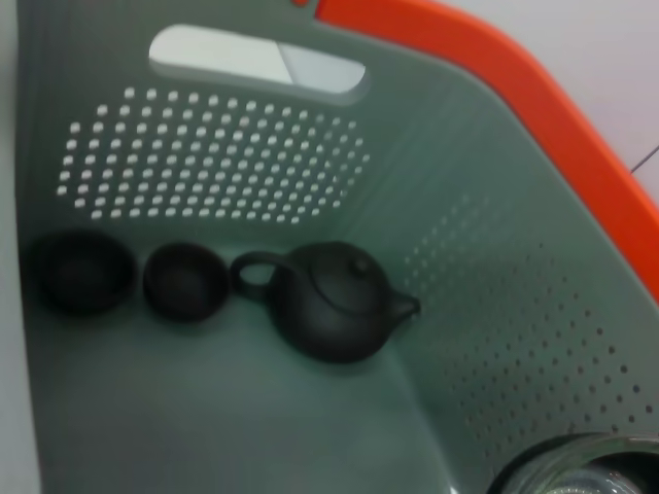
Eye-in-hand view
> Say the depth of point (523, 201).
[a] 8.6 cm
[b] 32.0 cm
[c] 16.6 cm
[b] 32.0 cm
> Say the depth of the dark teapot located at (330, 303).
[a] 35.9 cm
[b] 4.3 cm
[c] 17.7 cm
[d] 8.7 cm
[a] 35.9 cm
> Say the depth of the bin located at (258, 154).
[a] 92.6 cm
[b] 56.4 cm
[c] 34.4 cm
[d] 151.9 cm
[c] 34.4 cm
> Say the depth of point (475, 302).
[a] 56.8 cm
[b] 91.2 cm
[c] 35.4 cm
[c] 35.4 cm
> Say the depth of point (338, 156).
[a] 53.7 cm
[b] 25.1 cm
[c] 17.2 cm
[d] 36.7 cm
[d] 36.7 cm
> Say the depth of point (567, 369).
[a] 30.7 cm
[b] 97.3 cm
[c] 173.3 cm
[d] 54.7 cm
[a] 30.7 cm
